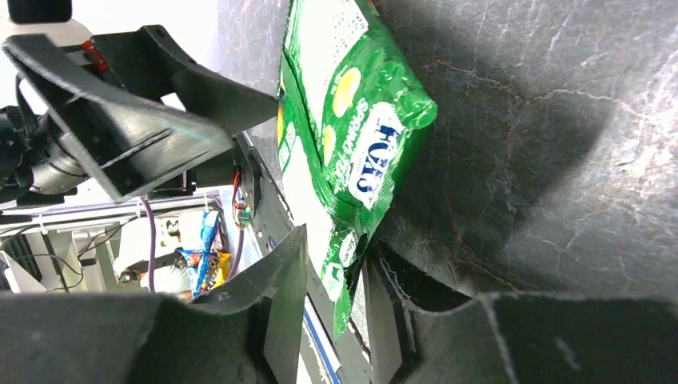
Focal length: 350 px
[INFO] more distant of the bag seen at [352, 120] / the point at [20, 176]: The point at [20, 176].
[INFO] sensor-to-point at [501, 333] distance: 1.2 in.
[INFO] camera-nearest of the point at [280, 39] and the point at [498, 358]: The point at [498, 358].
[INFO] the point at [476, 207]/the point at [275, 26] farther from lens: The point at [275, 26].
